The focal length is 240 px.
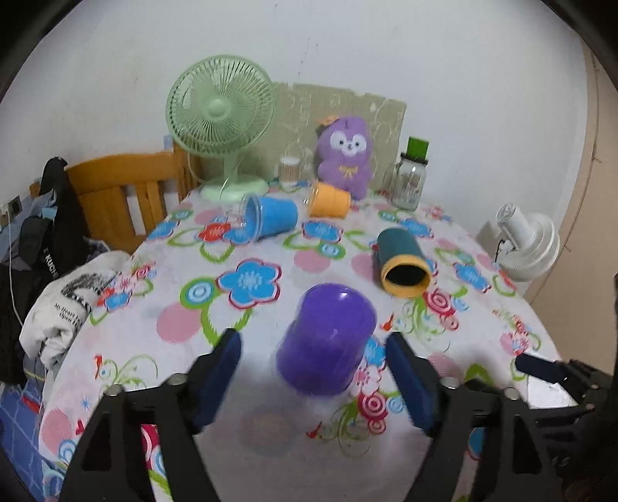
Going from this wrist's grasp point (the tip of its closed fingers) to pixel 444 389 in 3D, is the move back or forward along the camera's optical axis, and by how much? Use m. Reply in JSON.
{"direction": "back", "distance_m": 0.062}

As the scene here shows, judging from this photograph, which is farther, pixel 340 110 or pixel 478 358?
pixel 340 110

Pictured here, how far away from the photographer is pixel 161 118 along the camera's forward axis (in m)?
0.474

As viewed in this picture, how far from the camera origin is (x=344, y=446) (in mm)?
151

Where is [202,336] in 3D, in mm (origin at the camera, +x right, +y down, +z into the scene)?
(-113, 69, 223)

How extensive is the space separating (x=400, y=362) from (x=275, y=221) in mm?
307

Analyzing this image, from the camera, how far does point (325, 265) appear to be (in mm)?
340

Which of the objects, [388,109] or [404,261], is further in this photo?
[388,109]

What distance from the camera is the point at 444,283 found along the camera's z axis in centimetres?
33.1

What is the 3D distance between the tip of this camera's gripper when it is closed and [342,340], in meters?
0.030

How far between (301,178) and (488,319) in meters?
0.573

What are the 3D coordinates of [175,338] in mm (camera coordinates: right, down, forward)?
(-143, 73, 214)

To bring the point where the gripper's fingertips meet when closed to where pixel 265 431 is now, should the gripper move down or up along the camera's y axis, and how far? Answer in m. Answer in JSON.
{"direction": "down", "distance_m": 0.095}

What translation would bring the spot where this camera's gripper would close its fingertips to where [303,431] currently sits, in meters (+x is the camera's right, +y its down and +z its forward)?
(-0.006, 0.096, 0.029)

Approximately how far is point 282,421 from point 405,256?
0.226m

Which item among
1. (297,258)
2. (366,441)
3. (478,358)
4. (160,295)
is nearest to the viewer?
(366,441)

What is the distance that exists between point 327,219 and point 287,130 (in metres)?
0.307

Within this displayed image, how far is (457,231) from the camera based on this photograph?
509mm

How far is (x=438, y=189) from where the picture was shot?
66.7 centimetres

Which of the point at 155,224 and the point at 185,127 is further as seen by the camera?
the point at 155,224

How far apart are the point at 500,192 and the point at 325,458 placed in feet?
3.242

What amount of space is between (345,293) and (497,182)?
88.4 centimetres

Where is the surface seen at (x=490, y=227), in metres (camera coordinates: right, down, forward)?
(0.729, -0.172, 0.753)

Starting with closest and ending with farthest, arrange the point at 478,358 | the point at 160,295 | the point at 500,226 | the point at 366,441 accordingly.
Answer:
the point at 366,441 → the point at 478,358 → the point at 160,295 → the point at 500,226

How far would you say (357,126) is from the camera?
522mm

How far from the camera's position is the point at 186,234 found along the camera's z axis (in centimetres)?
37.5

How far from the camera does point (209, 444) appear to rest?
0.451 ft
